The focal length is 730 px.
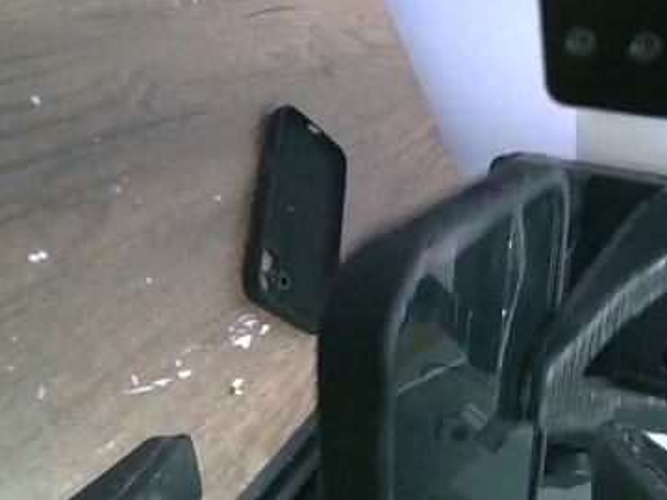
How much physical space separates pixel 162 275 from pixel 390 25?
413mm

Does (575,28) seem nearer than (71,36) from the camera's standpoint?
Yes

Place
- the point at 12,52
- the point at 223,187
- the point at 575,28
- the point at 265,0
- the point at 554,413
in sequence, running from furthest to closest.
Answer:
the point at 265,0
the point at 223,187
the point at 12,52
the point at 575,28
the point at 554,413

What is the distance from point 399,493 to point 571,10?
141 millimetres

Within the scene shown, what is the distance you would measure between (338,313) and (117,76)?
0.345 meters

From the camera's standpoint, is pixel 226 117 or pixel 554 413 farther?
pixel 226 117

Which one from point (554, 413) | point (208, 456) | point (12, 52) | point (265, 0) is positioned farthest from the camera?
point (265, 0)

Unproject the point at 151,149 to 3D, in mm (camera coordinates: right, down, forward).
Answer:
(-101, -56, 409)

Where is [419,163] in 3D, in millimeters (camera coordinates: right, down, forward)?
(81, -80, 670)

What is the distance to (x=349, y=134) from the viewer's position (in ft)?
1.904

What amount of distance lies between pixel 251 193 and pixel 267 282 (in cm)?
5.9

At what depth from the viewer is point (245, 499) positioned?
39.7 centimetres

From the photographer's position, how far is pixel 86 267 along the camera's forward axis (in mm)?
355

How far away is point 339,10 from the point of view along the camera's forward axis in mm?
626

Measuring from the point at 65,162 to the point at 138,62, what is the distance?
0.087 meters

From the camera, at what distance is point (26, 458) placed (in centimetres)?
30.9

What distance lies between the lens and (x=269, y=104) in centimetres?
50.8

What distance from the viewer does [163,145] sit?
0.417 meters

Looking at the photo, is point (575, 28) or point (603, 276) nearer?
point (603, 276)

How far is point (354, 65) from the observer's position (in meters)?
0.620

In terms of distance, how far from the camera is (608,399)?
0.540 feet

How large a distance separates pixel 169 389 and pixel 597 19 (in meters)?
0.276

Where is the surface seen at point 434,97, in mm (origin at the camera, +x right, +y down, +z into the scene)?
(109, -164, 766)
